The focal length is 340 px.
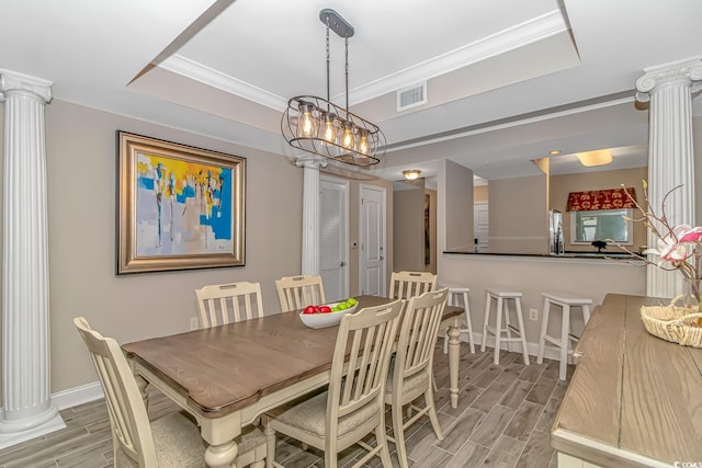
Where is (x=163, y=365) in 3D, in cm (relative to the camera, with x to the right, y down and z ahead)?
(-82, 58, 151)

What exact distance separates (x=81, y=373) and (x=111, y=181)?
5.04ft

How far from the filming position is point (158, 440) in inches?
55.6

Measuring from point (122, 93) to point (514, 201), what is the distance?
5634mm

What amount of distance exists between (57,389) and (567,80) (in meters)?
4.26

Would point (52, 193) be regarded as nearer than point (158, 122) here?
Yes

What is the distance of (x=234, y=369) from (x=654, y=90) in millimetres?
2958

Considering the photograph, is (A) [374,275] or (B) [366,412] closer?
(B) [366,412]

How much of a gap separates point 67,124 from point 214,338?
82.8 inches

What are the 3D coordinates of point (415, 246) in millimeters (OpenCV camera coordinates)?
(1318, 248, 7086)

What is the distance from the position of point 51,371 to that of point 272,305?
6.50 ft

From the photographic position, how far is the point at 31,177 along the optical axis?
90.1 inches

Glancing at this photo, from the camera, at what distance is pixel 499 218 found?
20.1 ft

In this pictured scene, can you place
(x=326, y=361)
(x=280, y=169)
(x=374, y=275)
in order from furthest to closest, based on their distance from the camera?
(x=374, y=275), (x=280, y=169), (x=326, y=361)

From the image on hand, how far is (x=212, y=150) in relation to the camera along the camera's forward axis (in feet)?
11.3

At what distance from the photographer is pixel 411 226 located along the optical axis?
7152 mm

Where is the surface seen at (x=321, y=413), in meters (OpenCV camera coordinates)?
(-0.14, 0.86, 1.65)

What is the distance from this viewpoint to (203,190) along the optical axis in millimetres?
3348

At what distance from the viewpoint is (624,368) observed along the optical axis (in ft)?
3.43

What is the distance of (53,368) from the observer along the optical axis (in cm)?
257

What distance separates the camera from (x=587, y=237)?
6469 millimetres

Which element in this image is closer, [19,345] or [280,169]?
[19,345]

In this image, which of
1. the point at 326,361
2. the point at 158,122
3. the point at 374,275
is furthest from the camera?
the point at 374,275
